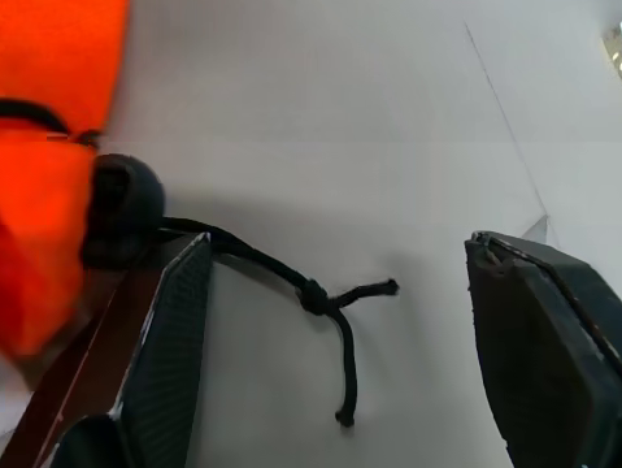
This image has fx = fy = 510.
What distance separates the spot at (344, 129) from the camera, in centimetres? About 14.1 centimetres.
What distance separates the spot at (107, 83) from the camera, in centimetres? About 9.8 centimetres.
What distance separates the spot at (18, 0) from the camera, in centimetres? About 9.1 centimetres.
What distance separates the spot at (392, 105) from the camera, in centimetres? About 16.0 centimetres.
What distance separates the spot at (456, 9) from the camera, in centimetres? About 22.6 centimetres.
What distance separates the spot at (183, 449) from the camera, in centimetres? About 7.8 centimetres.
